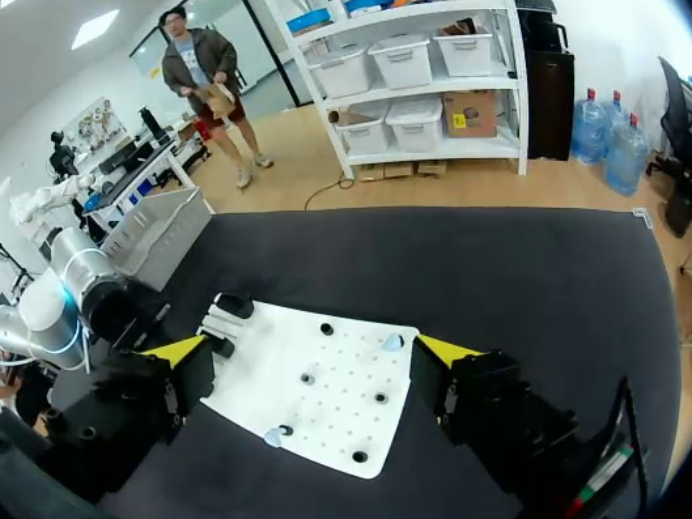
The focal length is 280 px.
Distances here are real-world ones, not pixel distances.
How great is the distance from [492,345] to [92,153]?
488.9 cm

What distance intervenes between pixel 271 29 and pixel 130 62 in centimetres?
283.4

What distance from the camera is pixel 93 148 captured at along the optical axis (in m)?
2.612

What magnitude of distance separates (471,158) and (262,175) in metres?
1.737

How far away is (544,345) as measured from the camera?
0.214m

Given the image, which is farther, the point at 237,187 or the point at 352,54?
the point at 237,187

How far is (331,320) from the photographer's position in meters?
0.308

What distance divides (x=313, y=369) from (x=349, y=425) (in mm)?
75

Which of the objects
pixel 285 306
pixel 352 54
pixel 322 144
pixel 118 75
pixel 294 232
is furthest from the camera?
pixel 118 75

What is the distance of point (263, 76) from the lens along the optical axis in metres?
3.046

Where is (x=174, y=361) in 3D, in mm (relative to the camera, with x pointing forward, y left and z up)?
(76, 57, -36)

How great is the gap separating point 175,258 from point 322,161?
180.7cm

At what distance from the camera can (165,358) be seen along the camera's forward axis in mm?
74

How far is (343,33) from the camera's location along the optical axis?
135.9 cm

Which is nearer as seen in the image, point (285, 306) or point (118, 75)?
point (285, 306)

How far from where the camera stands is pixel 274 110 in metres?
3.476

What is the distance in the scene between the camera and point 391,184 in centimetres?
165.6

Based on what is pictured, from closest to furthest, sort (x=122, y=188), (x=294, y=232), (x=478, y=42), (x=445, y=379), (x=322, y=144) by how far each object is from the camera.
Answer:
(x=445, y=379) → (x=294, y=232) → (x=478, y=42) → (x=122, y=188) → (x=322, y=144)

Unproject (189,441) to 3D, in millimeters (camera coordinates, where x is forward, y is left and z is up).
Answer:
(252, 190, -236)

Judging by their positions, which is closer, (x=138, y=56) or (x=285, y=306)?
(x=285, y=306)

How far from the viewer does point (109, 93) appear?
257.2 centimetres

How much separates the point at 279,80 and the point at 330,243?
12.057 ft

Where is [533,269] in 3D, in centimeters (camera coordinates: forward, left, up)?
(26.7, -21.7, -1.5)
